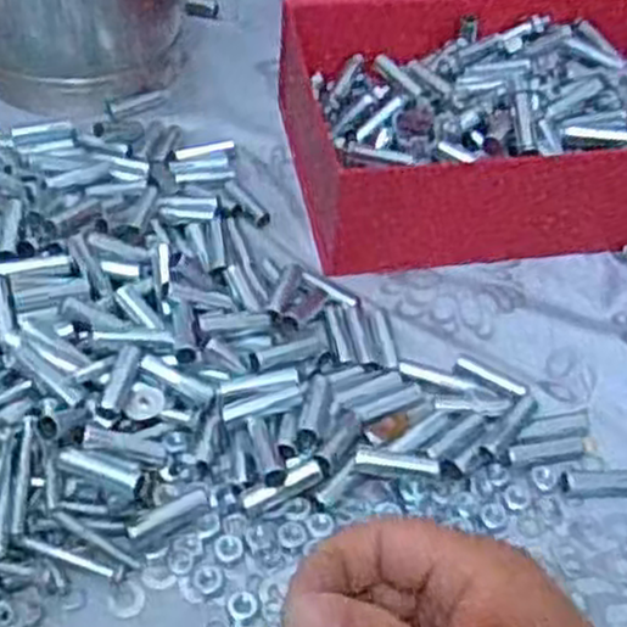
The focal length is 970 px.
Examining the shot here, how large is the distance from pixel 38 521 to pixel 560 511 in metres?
0.238

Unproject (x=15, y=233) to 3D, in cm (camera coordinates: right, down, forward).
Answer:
(-16.1, -4.4, 51.7)

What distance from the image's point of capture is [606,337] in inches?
21.09

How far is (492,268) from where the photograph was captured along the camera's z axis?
57.6 cm

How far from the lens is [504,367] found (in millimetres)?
519

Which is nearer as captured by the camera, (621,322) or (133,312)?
(133,312)

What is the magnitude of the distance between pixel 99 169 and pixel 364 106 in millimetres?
175

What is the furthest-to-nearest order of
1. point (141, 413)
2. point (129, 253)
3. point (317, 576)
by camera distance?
point (129, 253) > point (141, 413) > point (317, 576)

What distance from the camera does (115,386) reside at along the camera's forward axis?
462 millimetres

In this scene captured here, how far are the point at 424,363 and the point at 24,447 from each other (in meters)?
0.206

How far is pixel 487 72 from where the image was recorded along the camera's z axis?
2.006ft

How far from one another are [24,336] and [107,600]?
0.130m

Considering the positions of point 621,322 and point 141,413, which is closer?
point 141,413

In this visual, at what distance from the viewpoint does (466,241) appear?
57.7 cm

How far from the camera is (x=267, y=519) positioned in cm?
44.4

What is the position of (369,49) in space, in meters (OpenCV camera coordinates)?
(0.038, -0.181, 0.654)

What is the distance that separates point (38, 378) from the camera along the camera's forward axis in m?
0.451

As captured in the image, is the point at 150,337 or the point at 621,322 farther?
the point at 621,322

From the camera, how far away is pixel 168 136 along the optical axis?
0.633m

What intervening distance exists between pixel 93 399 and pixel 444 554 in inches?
8.34

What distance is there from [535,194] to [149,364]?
250 mm

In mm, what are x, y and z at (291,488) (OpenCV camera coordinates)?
(-10, 80, 451)

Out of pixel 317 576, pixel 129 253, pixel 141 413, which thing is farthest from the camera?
pixel 129 253
